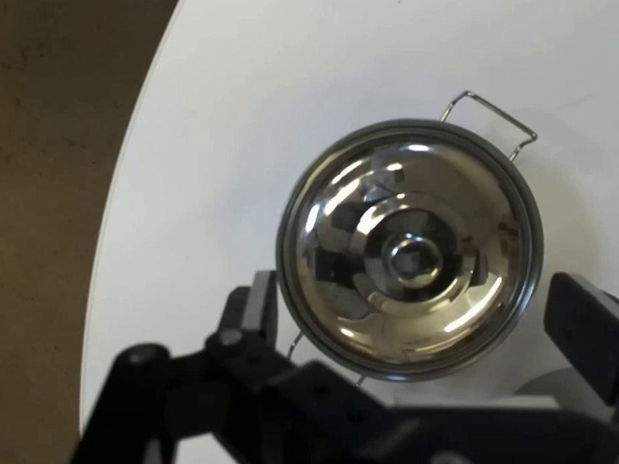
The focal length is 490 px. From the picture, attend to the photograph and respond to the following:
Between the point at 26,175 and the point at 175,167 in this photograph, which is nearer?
the point at 175,167

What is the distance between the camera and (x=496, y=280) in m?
0.184

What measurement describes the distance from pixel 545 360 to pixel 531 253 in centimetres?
7.6

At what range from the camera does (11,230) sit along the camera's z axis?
99.3 cm

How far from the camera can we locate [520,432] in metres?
0.090

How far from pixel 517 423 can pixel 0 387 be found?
1.192m

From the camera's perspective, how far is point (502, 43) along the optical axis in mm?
217

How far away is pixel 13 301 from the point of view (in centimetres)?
100.9

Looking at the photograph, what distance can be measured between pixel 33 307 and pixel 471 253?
104.2cm

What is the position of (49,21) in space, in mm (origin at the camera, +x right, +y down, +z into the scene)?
(-497, -403, 955)

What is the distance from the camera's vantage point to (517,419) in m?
0.093

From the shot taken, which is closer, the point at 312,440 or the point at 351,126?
the point at 312,440

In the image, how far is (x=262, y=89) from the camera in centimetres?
22.4

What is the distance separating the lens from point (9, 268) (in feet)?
3.286

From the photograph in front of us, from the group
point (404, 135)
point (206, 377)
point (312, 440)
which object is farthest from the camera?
point (404, 135)

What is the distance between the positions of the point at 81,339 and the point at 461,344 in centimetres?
99.3

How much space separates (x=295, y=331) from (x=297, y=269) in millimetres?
57

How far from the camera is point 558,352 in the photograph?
229 millimetres

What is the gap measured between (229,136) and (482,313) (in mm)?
133

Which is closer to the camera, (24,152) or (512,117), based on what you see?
(512,117)

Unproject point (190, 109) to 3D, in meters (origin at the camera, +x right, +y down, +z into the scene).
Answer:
(-0.054, -0.056, 0.227)

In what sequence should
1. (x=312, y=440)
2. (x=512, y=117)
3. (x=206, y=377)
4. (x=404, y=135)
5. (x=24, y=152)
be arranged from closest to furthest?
(x=312, y=440)
(x=206, y=377)
(x=404, y=135)
(x=512, y=117)
(x=24, y=152)

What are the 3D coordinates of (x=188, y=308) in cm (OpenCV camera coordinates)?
(-5.7, 3.7, 23.6)
